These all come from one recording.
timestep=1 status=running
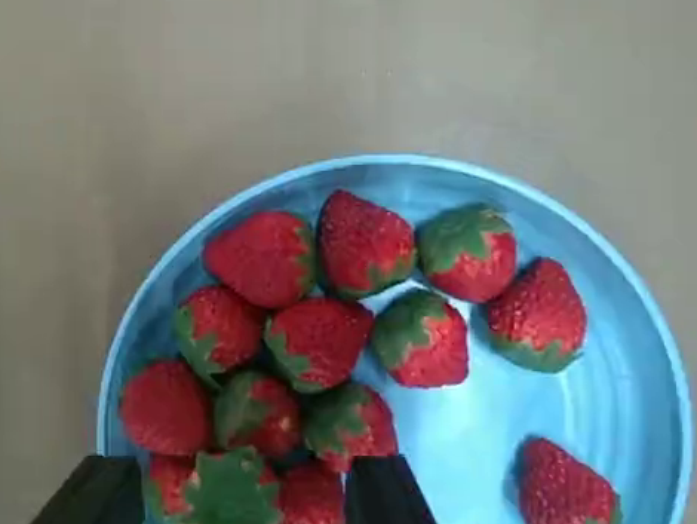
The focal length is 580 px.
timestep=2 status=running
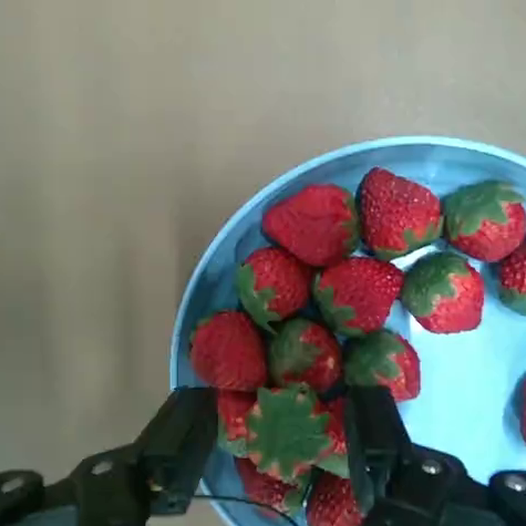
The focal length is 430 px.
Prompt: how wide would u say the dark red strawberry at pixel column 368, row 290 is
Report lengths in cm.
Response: Around 3.2 centimeters

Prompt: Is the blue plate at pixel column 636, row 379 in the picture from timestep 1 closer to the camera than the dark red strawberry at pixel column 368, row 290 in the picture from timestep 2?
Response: No

